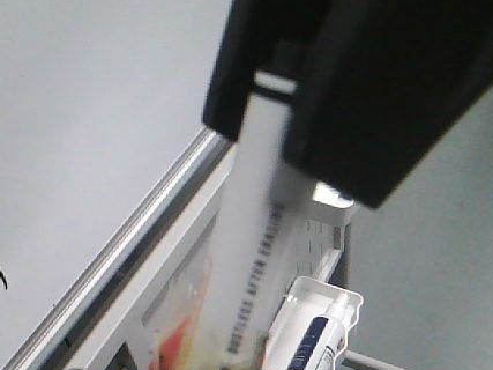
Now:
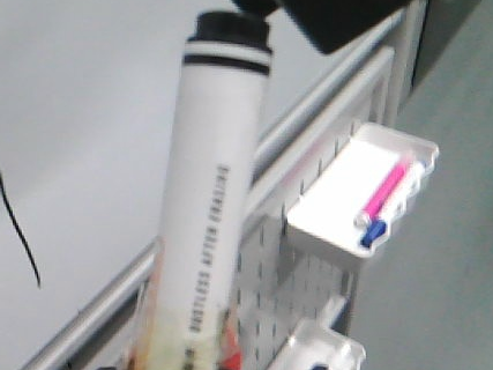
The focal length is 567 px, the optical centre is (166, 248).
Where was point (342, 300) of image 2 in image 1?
[336, 252]
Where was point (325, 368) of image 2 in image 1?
[325, 319]
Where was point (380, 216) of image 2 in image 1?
hidden
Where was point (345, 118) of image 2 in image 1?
hidden
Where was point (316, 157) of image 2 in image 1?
hidden
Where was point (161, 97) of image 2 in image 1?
[102, 79]
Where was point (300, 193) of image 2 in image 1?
hidden
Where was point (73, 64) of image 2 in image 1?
[0, 61]
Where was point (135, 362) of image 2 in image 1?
moved
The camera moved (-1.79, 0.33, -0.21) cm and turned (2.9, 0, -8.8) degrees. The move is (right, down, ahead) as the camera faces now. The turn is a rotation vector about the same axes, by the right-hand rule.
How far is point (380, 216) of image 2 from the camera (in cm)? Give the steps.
In image 1: hidden, so can't triangulate
Depth by eye ≈ 56.5 cm
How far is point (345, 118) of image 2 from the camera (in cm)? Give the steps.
In image 1: hidden, so can't triangulate
Depth by eye ≈ 59.1 cm
